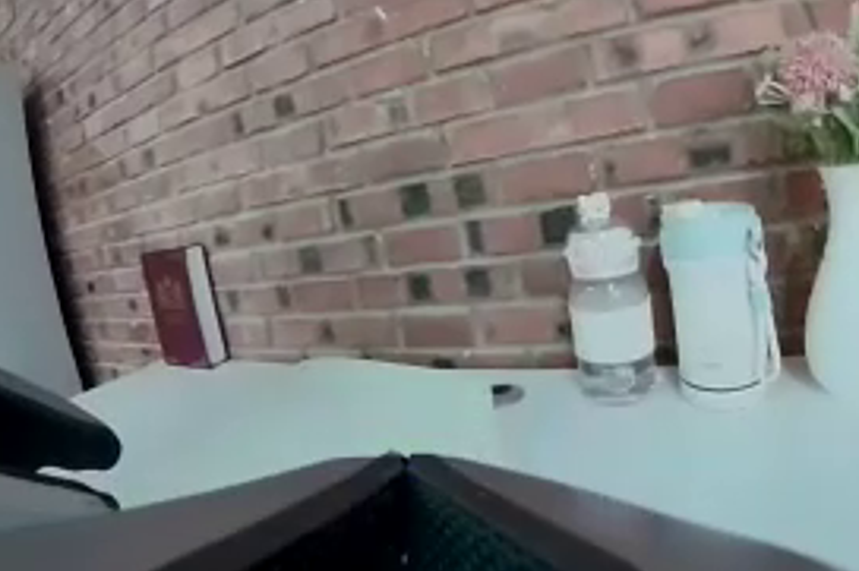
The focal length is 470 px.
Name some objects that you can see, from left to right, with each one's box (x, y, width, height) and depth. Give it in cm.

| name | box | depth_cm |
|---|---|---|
| dark red book | [142, 246, 85, 123] | 78.4 |
| clear glass bottle | [565, 192, 92, 212] | 41.1 |
| white blue tumbler | [660, 199, 120, 208] | 34.6 |

